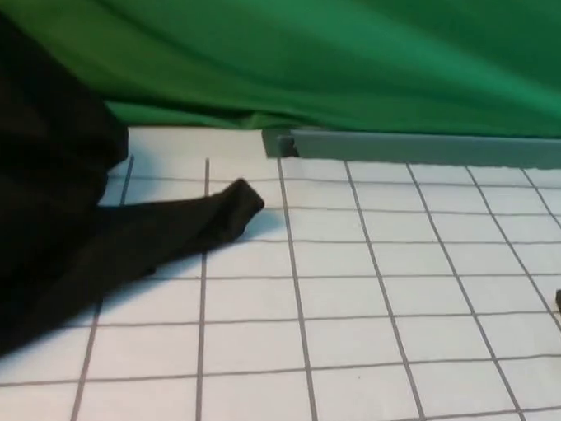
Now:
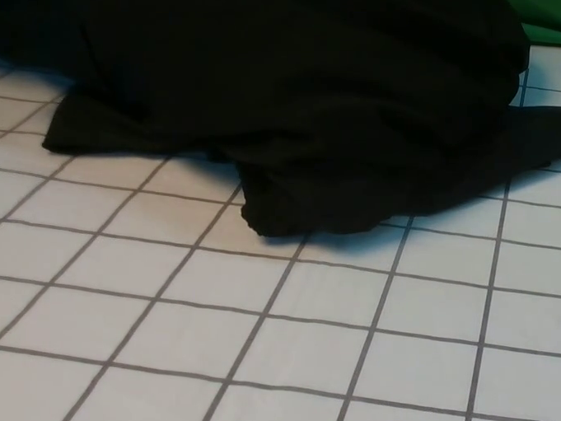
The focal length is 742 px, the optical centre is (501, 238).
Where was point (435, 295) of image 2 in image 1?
out of view
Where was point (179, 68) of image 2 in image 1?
out of view
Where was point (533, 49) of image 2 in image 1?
[135, 134]
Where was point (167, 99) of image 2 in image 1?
out of view
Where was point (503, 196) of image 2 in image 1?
[92, 321]
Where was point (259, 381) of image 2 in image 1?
out of view
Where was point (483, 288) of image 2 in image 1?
out of view
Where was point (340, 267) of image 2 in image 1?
out of view
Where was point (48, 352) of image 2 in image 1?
out of view
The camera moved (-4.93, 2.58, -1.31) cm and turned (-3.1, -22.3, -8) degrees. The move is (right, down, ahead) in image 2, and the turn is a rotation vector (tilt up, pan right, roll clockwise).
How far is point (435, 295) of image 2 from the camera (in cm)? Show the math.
Same point in image 1: out of view, so can't triangulate
Estimated depth ≈ 34.4 cm
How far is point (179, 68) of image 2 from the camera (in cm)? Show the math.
Same point in image 1: out of view, so can't triangulate
Estimated depth ≈ 38.4 cm
